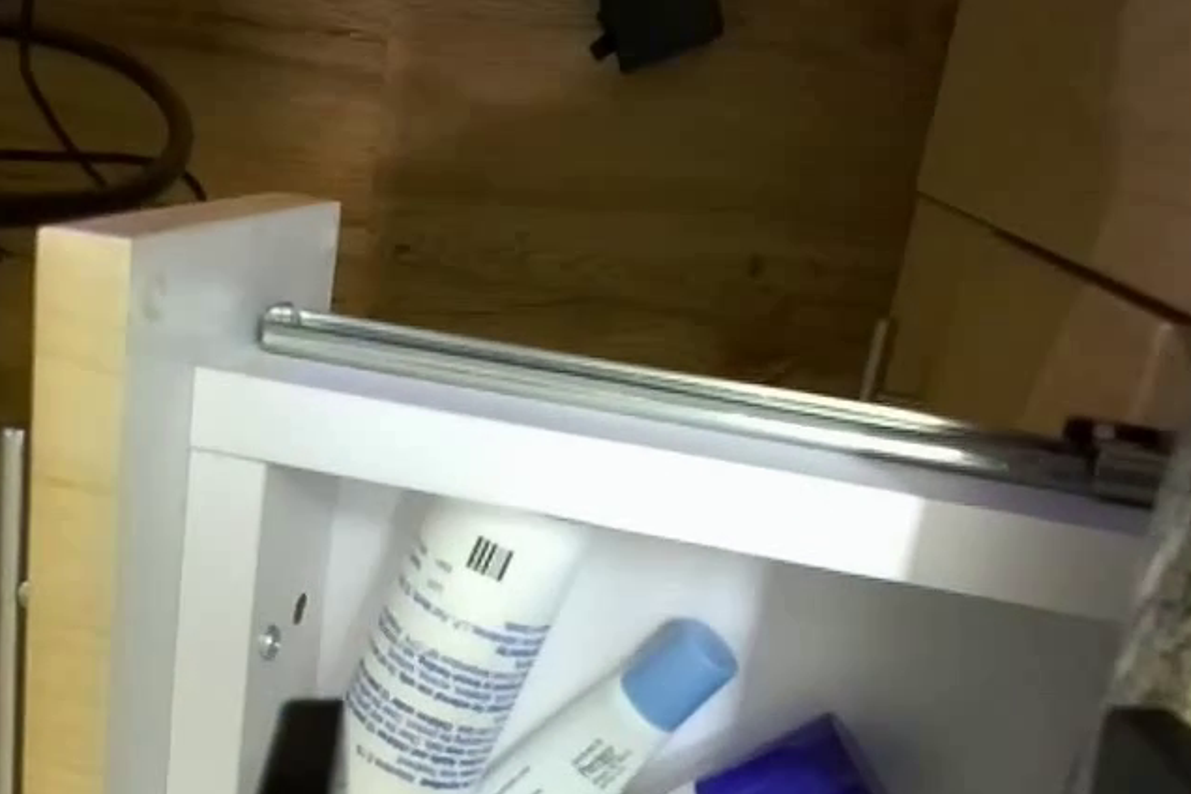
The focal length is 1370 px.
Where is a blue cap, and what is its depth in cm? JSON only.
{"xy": [682, 661], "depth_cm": 32.4}
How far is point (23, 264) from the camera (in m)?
1.06
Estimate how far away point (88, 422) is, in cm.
23.9
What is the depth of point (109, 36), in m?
0.99
